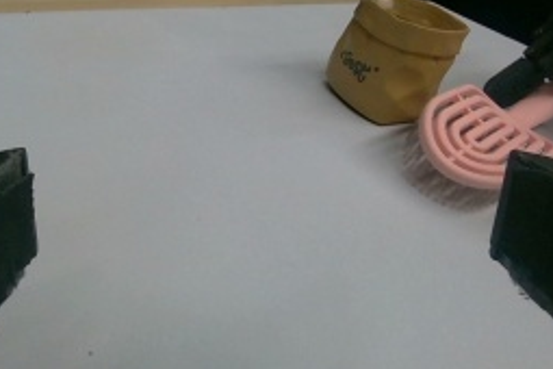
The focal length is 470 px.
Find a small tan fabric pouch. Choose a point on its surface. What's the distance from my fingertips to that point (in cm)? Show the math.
Where the fingertips would meet: pixel (264, 161), depth ≈ 11.2 cm
Small tan fabric pouch: pixel (391, 59), depth ≈ 31.7 cm
Forward = object depth − fingertip depth = 31.7 − 11.2 = 20.5 cm
Right of the fingertips ≈ 10.6 cm
Down from the fingertips ≈ -5.6 cm
Total distance = √(forward² + right² + down²) = √(20.5² + 10.6² + (-5.6)²) = 23.7 cm
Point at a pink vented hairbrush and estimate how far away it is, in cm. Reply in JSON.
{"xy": [473, 129], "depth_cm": 29.7}
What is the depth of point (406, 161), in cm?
30.8
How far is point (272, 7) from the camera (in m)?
0.524
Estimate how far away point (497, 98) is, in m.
0.379
